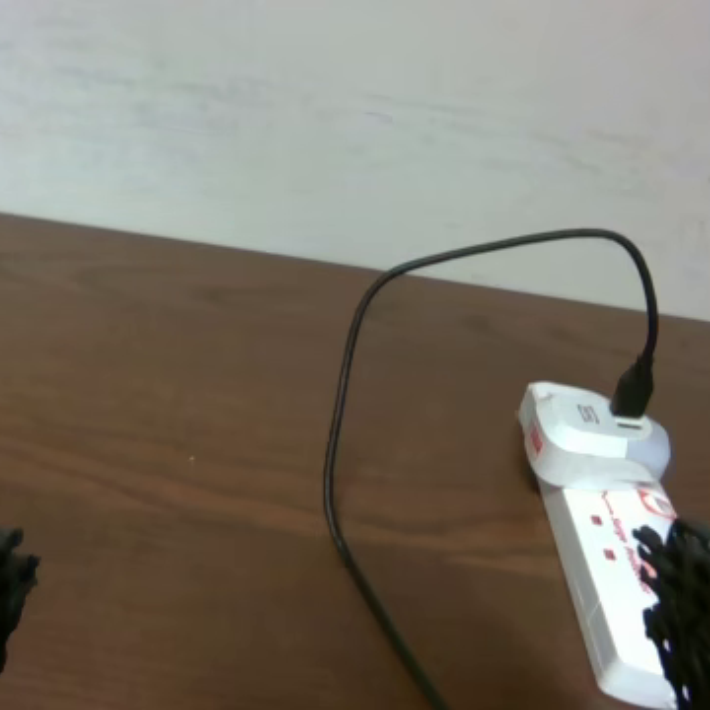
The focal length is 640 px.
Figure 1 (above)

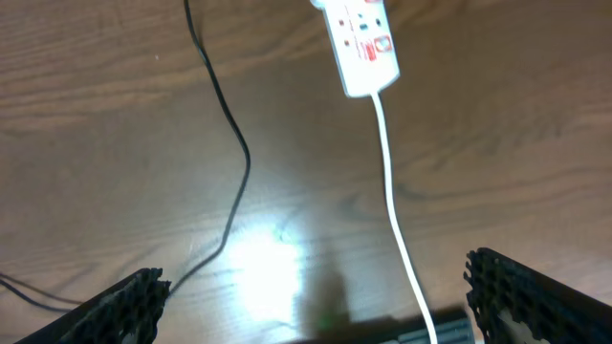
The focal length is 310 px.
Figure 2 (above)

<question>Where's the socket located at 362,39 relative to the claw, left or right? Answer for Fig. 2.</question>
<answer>right</answer>
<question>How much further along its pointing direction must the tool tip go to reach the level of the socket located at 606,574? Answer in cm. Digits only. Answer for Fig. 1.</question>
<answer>14.9</answer>
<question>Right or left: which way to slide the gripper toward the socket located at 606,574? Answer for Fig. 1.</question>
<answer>right</answer>
